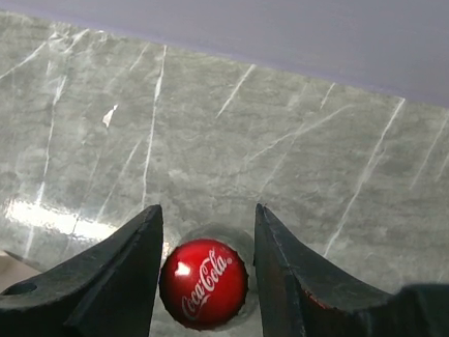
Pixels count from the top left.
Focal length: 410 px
i need the depth for the red cap at 204,284 4.8 inches.
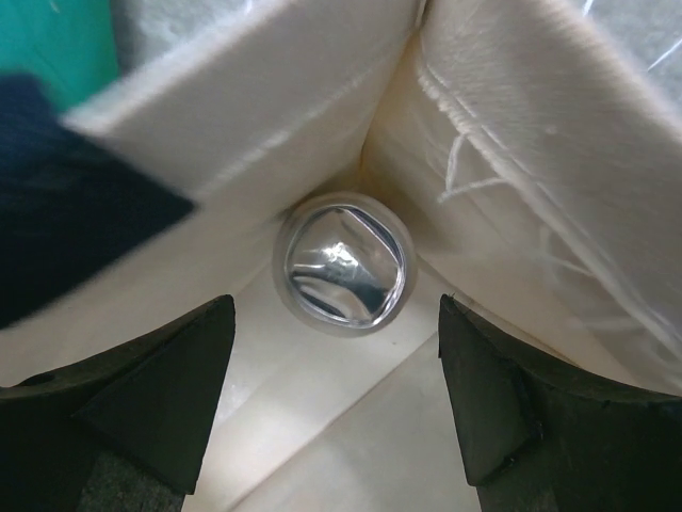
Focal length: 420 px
i need the depth for the beverage at 341,264 6.1 inches.
